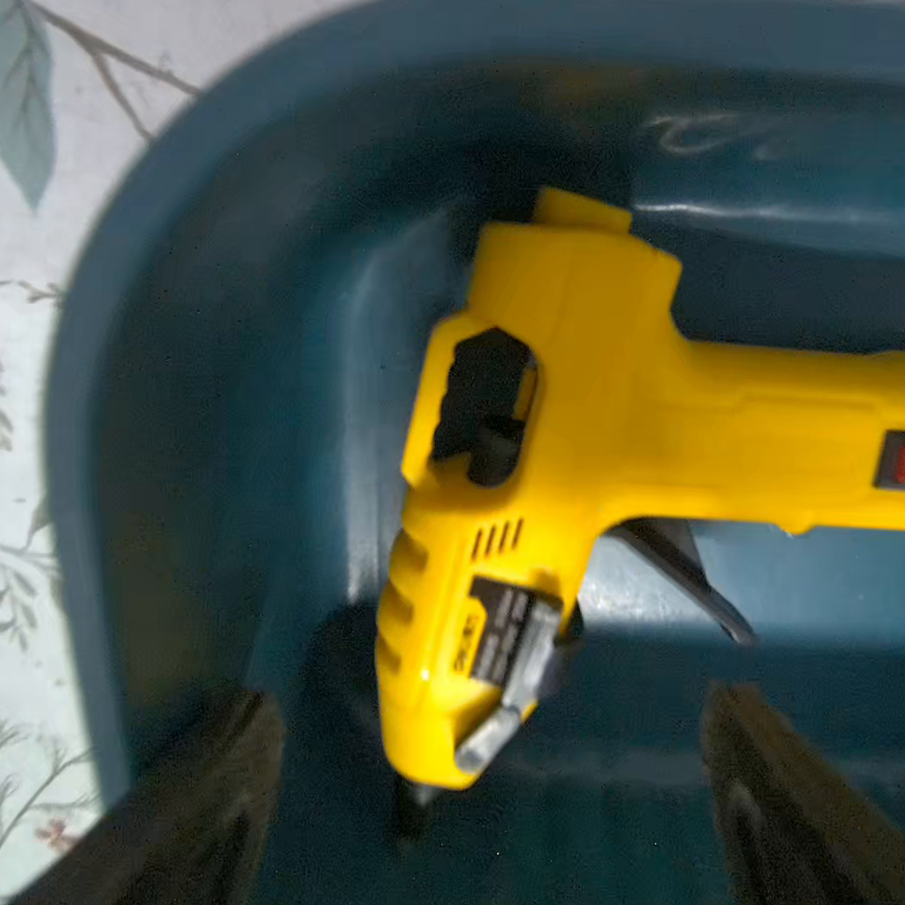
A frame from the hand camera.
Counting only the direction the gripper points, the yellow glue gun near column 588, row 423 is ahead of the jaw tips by 15 millimeters.
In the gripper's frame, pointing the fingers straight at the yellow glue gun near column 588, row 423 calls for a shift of 13 millimeters right and 43 millimeters up.
